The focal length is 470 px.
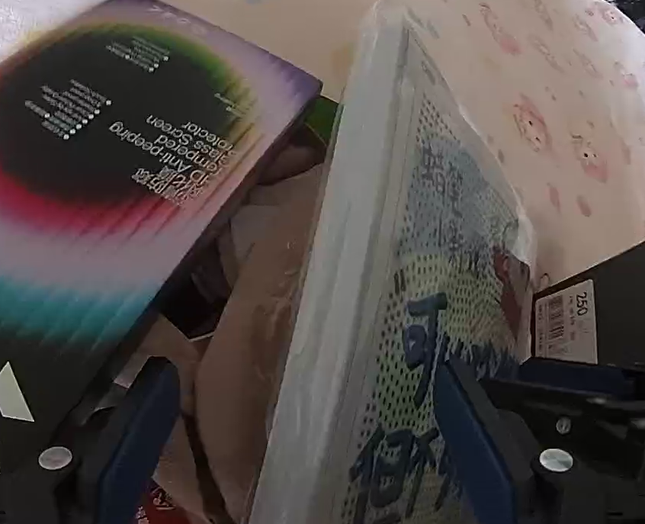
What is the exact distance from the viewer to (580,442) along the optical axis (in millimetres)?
131

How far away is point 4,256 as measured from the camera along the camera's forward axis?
0.316 feet

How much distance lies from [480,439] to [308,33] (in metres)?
0.210

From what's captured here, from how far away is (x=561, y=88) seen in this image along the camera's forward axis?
1.669ft

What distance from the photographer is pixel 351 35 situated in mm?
243

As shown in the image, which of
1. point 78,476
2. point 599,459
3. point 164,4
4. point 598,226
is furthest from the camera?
point 598,226

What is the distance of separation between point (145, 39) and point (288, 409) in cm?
13.7

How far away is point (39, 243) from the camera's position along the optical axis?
0.337ft

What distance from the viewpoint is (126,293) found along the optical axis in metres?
0.111

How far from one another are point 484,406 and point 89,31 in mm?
169

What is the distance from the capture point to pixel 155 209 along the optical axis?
124mm

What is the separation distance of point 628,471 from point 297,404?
0.109m

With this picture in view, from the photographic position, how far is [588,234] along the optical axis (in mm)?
361

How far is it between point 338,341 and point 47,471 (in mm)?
62

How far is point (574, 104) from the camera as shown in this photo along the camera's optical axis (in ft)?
1.712

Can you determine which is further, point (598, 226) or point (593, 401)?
point (598, 226)

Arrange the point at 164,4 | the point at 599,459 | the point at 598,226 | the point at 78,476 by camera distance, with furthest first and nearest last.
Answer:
the point at 598,226
the point at 164,4
the point at 599,459
the point at 78,476

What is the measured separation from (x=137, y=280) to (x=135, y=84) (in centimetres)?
6.9

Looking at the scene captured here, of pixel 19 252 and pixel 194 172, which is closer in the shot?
pixel 19 252

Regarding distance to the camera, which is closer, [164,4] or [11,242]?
[11,242]

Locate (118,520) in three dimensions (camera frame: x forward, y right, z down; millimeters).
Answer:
(65, -34, 44)

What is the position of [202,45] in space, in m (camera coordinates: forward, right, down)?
(0.160, -0.045, -0.082)

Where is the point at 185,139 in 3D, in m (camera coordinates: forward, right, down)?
(0.139, -0.042, -0.038)
